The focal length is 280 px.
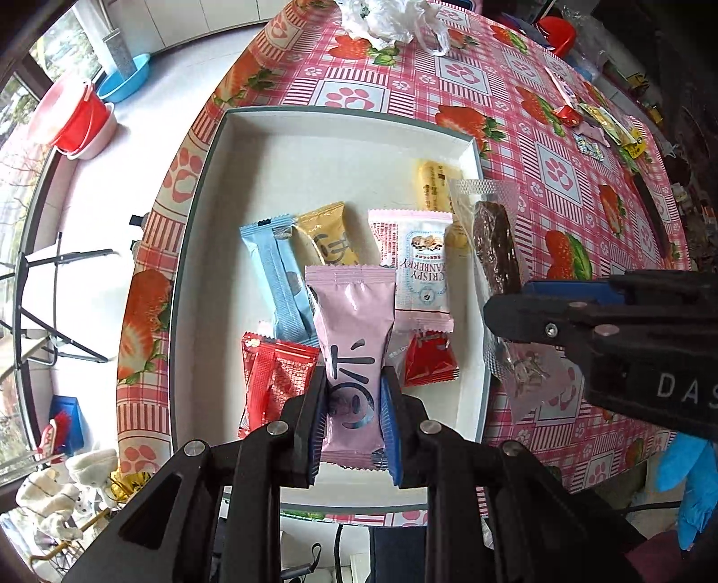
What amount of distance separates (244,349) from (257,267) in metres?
0.054

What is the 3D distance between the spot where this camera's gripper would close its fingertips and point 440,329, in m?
0.061

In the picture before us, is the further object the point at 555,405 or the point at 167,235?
the point at 555,405

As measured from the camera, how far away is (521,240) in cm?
20.1

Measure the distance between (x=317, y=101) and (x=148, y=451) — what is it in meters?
0.331

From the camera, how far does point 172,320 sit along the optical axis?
13.7 cm

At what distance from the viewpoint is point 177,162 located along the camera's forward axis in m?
0.150

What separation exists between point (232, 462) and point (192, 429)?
0.126m

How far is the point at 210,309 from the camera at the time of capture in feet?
0.559

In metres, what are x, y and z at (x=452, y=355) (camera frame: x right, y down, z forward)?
(0.064, 0.032, 0.167)

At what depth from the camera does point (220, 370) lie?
0.549 ft

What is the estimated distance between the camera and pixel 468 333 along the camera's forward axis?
182 mm

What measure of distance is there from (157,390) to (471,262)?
0.250 m

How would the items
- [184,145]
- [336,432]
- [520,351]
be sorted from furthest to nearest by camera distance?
[184,145] → [520,351] → [336,432]

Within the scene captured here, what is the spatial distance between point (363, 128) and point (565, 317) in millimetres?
189

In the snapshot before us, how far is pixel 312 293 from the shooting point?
115mm

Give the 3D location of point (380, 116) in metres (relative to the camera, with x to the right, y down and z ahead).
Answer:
(0.021, -0.141, 0.170)

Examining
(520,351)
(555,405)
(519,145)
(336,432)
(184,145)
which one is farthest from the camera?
(519,145)

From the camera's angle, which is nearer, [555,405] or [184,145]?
[184,145]

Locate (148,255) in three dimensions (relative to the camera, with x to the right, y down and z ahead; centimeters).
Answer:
(-14.0, -3.4, 15.0)

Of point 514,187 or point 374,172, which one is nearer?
point 514,187

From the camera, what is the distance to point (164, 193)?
0.487 ft

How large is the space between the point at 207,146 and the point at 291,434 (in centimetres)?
21.7

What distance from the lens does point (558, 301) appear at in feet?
0.262

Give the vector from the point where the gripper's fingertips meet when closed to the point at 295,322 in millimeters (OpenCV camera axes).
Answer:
(-32, -25, 27)

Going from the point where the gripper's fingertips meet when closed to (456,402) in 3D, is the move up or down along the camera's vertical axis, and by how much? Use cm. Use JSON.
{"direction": "down", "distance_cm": 3.6}

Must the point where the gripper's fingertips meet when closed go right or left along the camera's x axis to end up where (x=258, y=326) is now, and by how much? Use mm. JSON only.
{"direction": "left", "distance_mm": 58}
